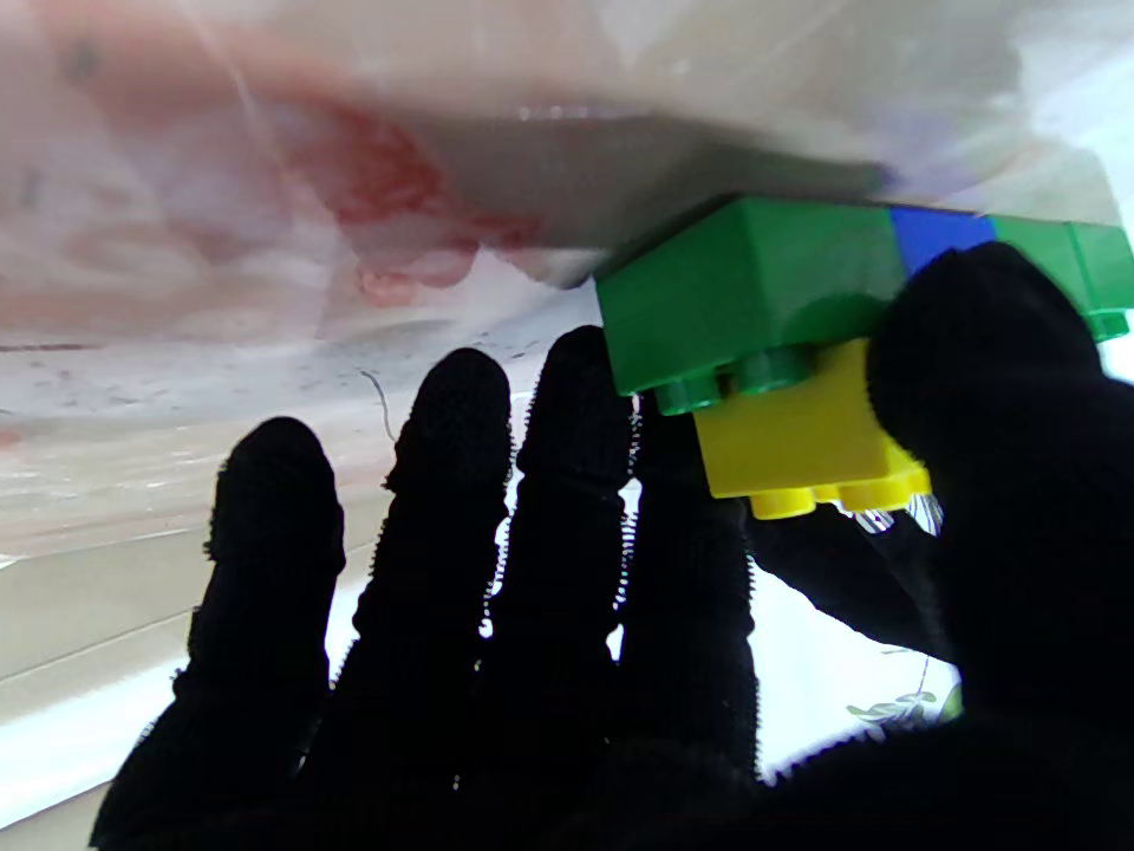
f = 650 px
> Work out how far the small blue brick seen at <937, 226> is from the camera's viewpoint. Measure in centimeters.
about 9.6 centimeters
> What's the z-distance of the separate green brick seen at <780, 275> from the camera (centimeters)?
about 7.8 centimeters
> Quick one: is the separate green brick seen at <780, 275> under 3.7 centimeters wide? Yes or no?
yes
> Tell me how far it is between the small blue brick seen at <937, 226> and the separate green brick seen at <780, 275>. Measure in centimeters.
about 3.8 centimeters
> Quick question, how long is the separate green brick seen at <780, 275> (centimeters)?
about 4.1 centimeters
